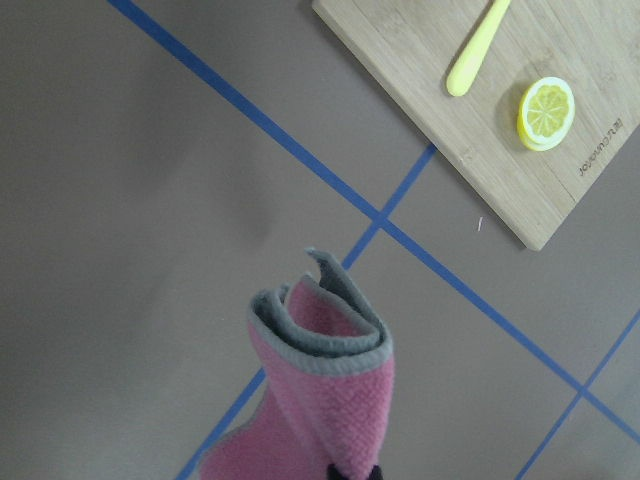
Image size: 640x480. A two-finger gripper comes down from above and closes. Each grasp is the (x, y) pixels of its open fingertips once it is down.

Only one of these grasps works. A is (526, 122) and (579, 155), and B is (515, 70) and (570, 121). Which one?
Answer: B

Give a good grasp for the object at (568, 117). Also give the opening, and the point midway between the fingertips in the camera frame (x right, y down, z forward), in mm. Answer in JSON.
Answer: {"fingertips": [[529, 160], [542, 66]], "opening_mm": 83, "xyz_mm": [197, -117, 424]}

